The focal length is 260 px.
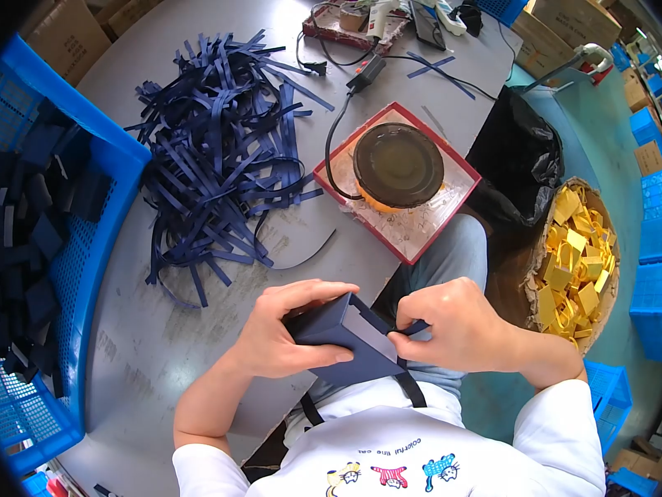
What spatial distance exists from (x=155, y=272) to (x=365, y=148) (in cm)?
36.4

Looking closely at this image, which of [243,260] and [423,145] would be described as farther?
[243,260]

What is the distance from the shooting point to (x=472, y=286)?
0.648 ft

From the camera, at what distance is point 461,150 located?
0.38 meters

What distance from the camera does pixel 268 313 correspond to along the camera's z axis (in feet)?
0.65

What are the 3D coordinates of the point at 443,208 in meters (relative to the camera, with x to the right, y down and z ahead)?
(0.172, -0.061, 0.364)

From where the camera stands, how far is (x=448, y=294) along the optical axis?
18.1 cm

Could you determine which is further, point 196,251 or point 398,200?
point 196,251

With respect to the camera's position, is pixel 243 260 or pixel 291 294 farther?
pixel 243 260

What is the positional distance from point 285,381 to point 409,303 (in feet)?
0.79

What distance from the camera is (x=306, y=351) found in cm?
19.7

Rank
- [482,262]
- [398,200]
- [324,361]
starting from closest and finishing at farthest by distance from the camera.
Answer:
[324,361]
[398,200]
[482,262]

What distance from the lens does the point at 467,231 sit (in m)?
0.43

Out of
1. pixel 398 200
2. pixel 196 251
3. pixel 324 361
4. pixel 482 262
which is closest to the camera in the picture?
pixel 324 361

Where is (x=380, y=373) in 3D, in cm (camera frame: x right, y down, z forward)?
(4.5, 11.7, 21.8)

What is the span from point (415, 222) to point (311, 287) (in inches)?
8.74

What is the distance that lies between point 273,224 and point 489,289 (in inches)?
32.80

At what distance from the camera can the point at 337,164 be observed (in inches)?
14.68

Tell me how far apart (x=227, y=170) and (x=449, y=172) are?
0.36 metres

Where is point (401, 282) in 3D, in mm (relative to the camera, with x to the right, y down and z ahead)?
(159, 77, 565)

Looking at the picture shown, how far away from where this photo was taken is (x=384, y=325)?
0.23 m

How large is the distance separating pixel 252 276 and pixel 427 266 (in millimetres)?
323

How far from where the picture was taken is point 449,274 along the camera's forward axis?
43.1 centimetres
